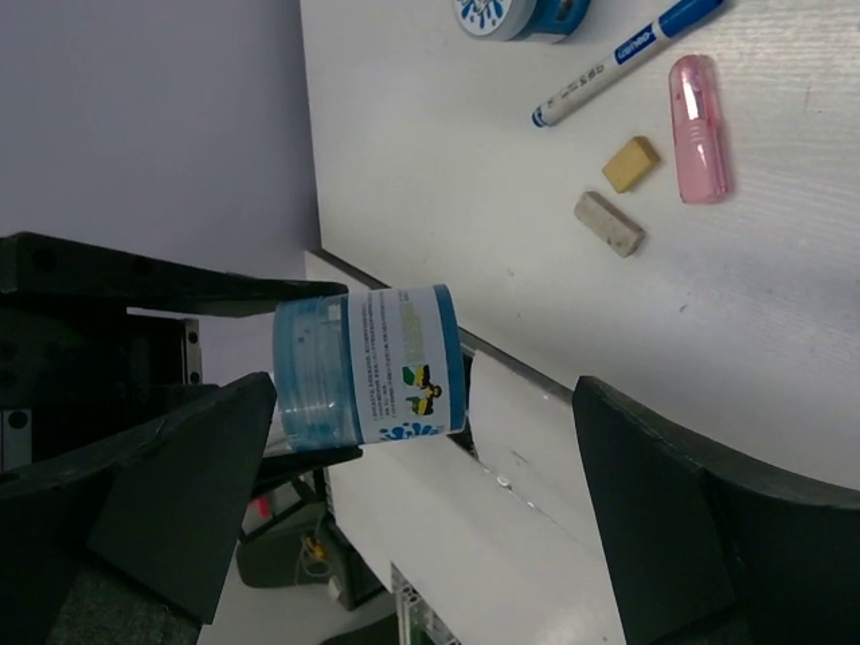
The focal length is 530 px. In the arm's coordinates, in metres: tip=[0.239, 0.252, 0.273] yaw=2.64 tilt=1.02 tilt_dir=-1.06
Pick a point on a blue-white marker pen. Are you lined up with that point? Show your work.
Blue-white marker pen: pixel (649, 40)
Where the gripper would land if lowered vertically: (806, 248)
Offset right in the picture ≈ -0.103 m
Offset up in the picture ≈ 0.108 m
Picture right, in the arm's axes = (cos(yaw), sin(yaw)) = (cos(2.64), sin(2.64)) = (-0.877, 0.481)
Picture up, in the arm's axes = (-sin(yaw), cos(yaw)) = (-0.481, -0.877)
Move = offset right · picture right + offset up · picture up = -0.103 · (-0.877, 0.481) + 0.108 · (-0.481, -0.877) = (0.038, -0.144) m
Target = tip + move = (0.239, 0.252) + (0.038, -0.144) = (0.277, 0.108) m
Distance to move = √(0.038² + (-0.144)²) = 0.149 m
Lined up (within 0.02 m)? 0.149 ≥ 0.02, so no
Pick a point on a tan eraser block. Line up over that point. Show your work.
Tan eraser block: pixel (608, 222)
Where the gripper would land if lowered vertically: (806, 248)
Offset right in the picture ≈ -0.121 m
Offset up in the picture ≈ -0.006 m (measured in the arm's xy plane; from this camera angle, the point appears above the landing spot)
Picture right, in the arm's axes = (cos(yaw), sin(yaw)) = (cos(2.64), sin(2.64)) = (-0.877, 0.481)
Picture up, in the arm's axes = (-sin(yaw), cos(yaw)) = (-0.481, -0.877)
Move = offset right · picture right + offset up · picture up = -0.121 · (-0.877, 0.481) + (-0.006) · (-0.481, -0.877) = (0.109, -0.053) m
Target = tip + move = (0.239, 0.252) + (0.109, -0.053) = (0.348, 0.199) m
Distance to move = √(0.109² + (-0.053)²) = 0.121 m
Lined up before moving (within 0.02 m)? 0.121 ≥ 0.02, so no
